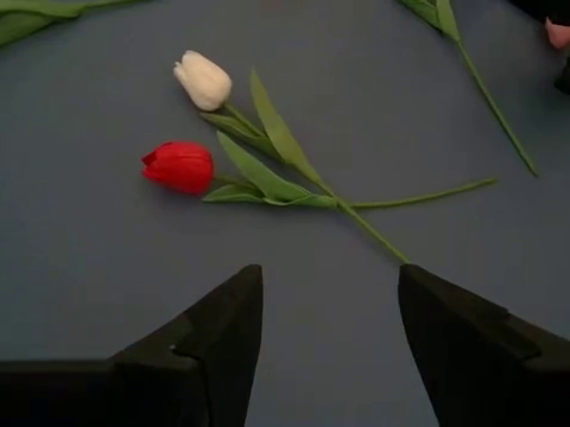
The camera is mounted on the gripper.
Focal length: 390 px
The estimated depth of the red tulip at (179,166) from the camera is 10.1 inches.
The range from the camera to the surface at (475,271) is 12.5 inches.
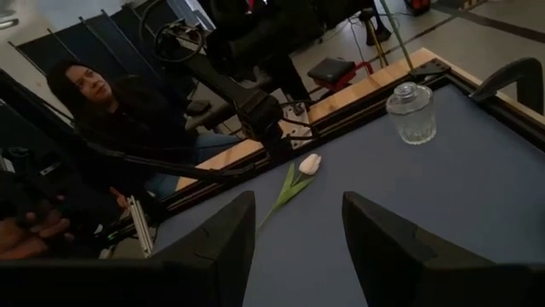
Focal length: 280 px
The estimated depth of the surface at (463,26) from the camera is 85.9 inches.
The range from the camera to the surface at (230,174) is 25.3 inches.
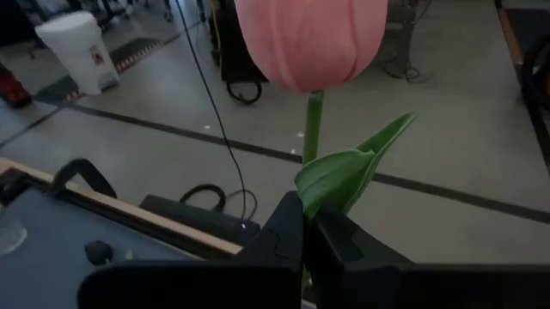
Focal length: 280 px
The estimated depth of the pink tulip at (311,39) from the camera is 3.0 inches.
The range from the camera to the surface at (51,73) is 123.8 inches.
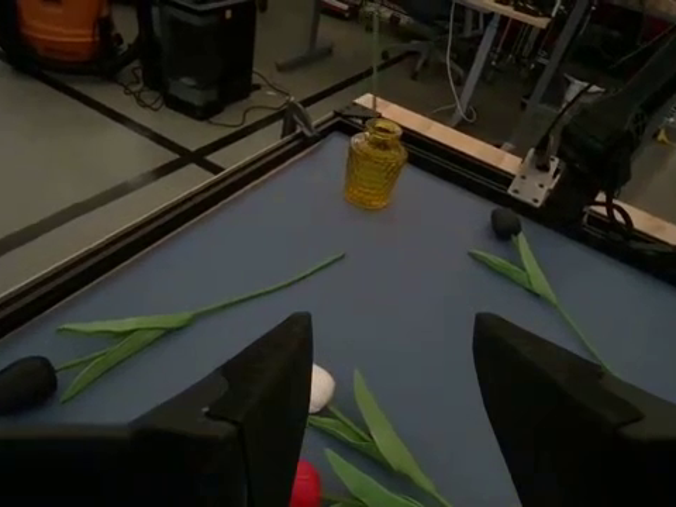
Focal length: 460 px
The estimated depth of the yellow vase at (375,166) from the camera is 21.7 inches.
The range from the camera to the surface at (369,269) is 19.6 inches.
